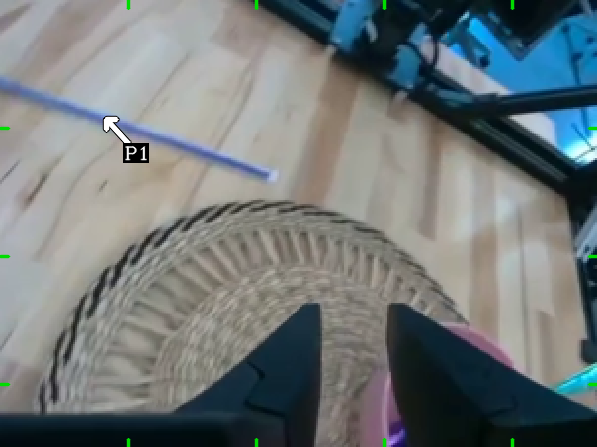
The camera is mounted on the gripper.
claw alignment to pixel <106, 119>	Left 19.0 cm, then up 2.8 cm
